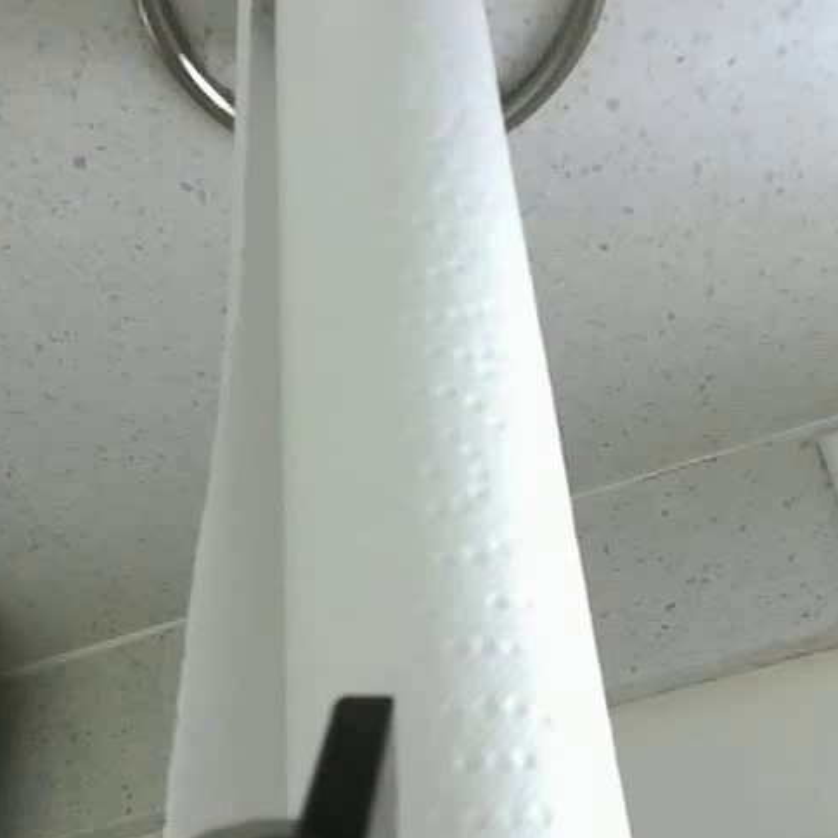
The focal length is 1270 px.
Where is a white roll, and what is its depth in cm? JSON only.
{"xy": [431, 561], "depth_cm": 22.2}
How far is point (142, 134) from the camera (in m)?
0.41
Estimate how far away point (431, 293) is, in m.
0.26
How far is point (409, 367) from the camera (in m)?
0.25
